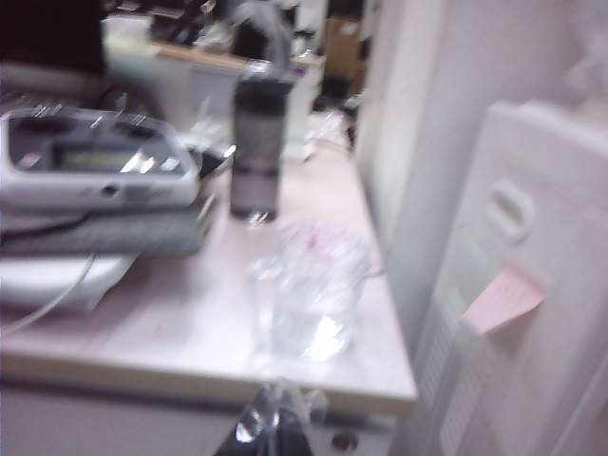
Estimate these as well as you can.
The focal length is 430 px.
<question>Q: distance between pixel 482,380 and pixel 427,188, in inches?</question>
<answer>9.8 inches</answer>
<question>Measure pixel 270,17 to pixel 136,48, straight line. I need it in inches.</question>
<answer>13.1 inches</answer>
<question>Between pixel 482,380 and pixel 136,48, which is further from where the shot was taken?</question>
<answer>pixel 136,48</answer>
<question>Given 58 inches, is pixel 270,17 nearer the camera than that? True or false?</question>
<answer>true</answer>
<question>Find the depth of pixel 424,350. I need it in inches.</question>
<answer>24.7 inches</answer>
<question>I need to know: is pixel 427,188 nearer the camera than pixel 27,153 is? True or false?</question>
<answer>false</answer>
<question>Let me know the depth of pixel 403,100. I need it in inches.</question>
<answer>25.7 inches</answer>
